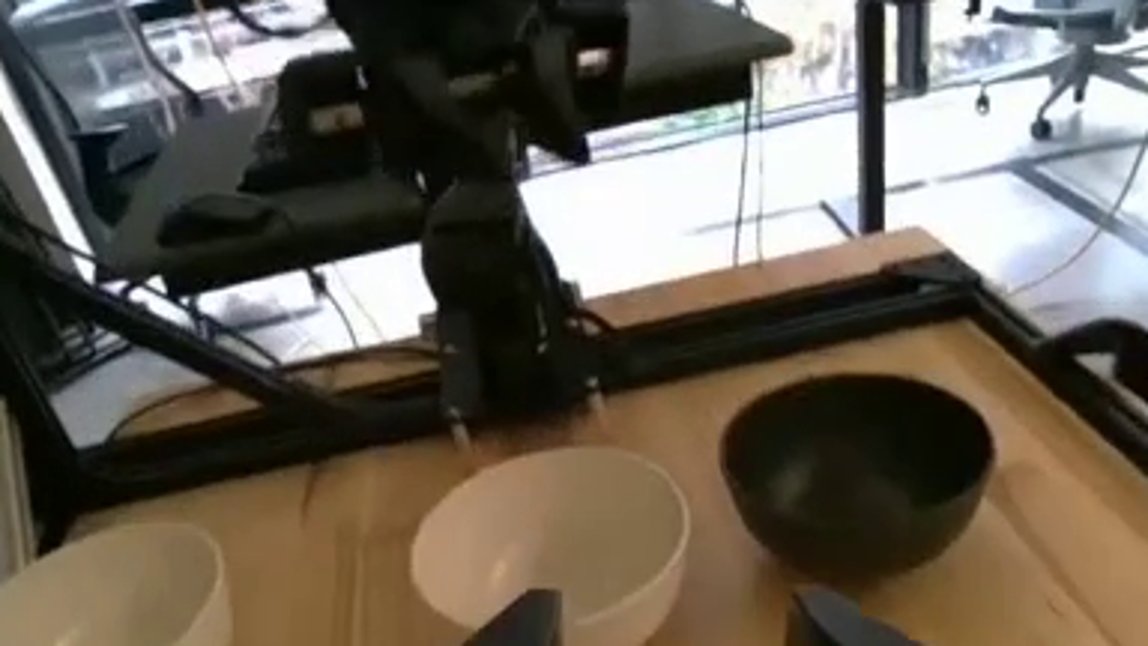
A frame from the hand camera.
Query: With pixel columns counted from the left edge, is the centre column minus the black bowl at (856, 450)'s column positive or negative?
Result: negative
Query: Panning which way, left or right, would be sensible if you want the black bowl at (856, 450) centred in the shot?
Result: right
